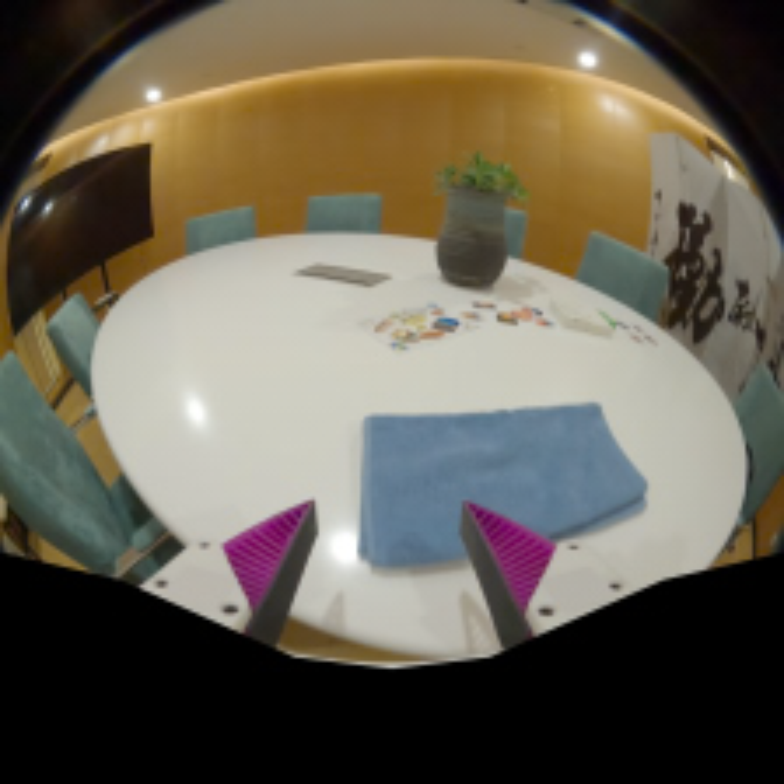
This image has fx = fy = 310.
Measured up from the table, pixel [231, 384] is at 0.000 metres.
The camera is 0.269 metres above the table.
